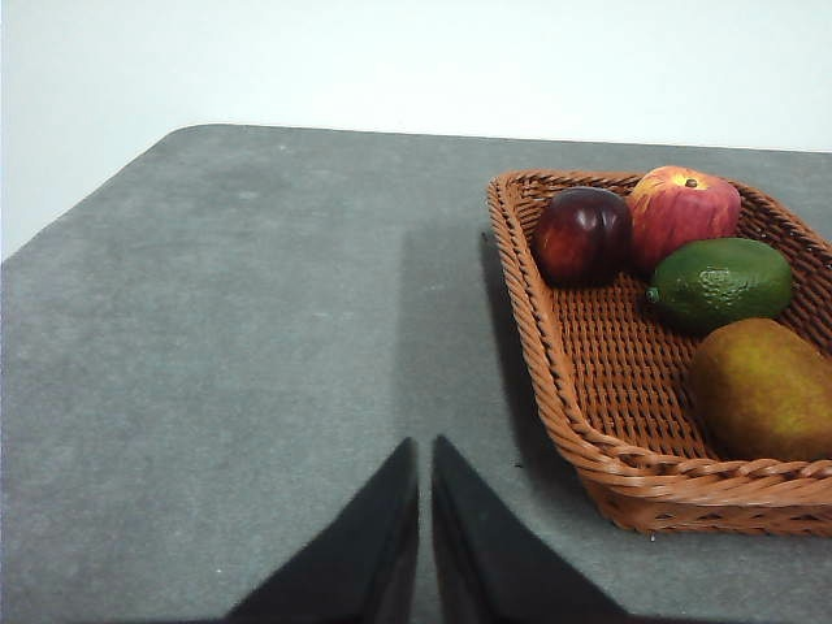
Looking at the green avocado-like fruit and the round yellow-orange fruit, the camera sits closer to the round yellow-orange fruit.
Width-wise, the dark purple plum comes in at 0.061m.
The red apple is at a depth of 0.364m.
The distance between the lens and the dark purple plum is 0.364m.
